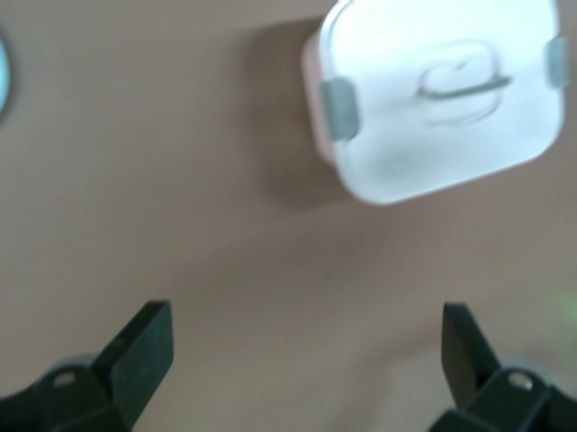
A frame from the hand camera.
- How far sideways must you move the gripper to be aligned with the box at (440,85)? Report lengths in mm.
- 130 mm right
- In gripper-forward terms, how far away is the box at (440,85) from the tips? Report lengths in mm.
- 377 mm
